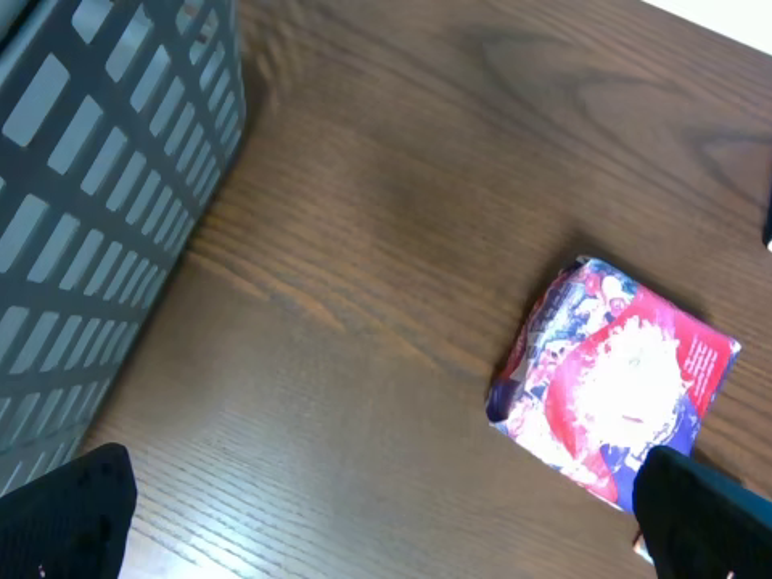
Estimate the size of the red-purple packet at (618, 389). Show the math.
Actual size ≈ 12.2 cm
Edge pixels: (523, 331), (695, 436)
Apparent size = √((695 - 523)² + (436 - 331)²) = 202 px
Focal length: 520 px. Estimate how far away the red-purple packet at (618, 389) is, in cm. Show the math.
Depth = focal length · actual size / apparent size = 520 · 12.2 / 202 = 31.4 cm
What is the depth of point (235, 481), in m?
0.36
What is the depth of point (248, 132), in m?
0.40
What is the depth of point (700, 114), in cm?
42.8
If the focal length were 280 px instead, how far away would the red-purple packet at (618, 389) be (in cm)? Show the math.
Depth = focal length · actual size / apparent size = 280 · 12.2 / 202 = 16.9 cm
